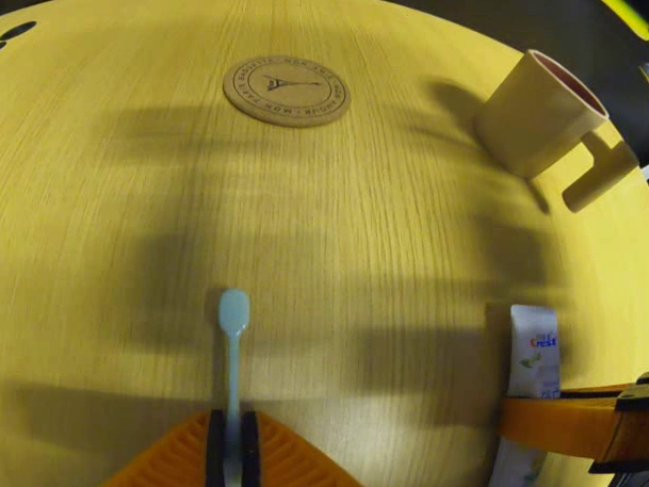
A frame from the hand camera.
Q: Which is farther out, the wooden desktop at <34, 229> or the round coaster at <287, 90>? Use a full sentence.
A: Of the two, the wooden desktop at <34, 229> and the round coaster at <287, 90>, the farther is the round coaster.
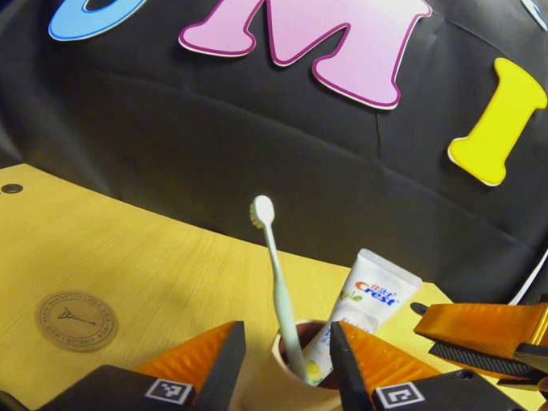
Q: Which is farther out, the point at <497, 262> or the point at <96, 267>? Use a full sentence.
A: Of the two, the point at <497, 262> and the point at <96, 267>, the farther is the point at <497, 262>.
